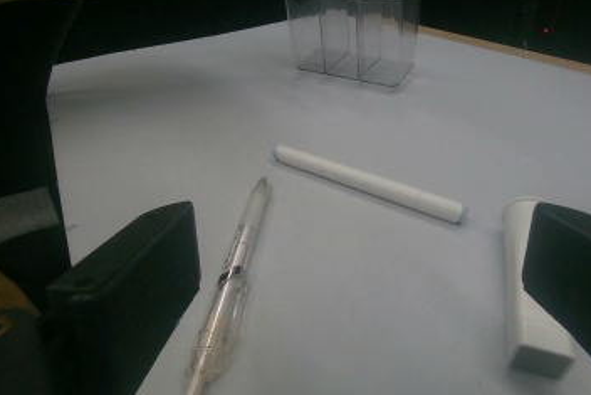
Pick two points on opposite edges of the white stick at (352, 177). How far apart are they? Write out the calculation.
Physical size: about 14.0 cm
Opposite edges: (274, 151), (463, 215)
Size in the image = sqrt((463 - 274)^2 + (215 - 151)^2) = 200 px
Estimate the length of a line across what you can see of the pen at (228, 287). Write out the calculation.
Physical size: about 1.4 cm
Opposite edges: (218, 284), (245, 292)
Size in the image = sqrt((245 - 218)^2 + (292 - 284)^2) = 28 px
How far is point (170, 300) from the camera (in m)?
0.073
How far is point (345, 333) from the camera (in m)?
0.165
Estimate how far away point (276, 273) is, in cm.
19.5
